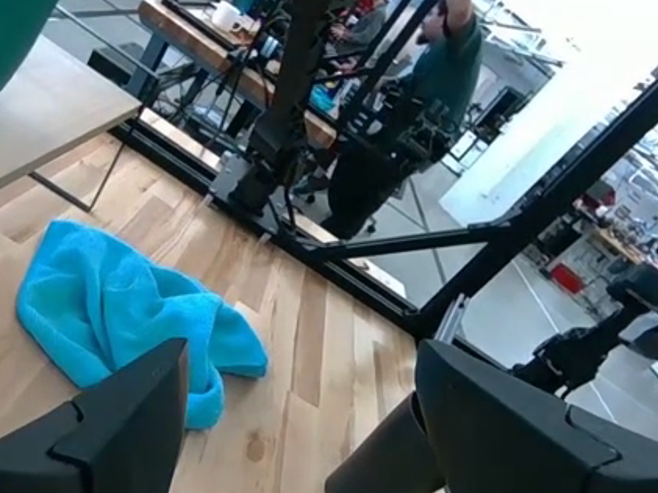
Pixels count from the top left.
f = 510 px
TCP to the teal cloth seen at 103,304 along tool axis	31.9 cm
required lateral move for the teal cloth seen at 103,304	Left
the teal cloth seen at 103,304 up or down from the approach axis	Down
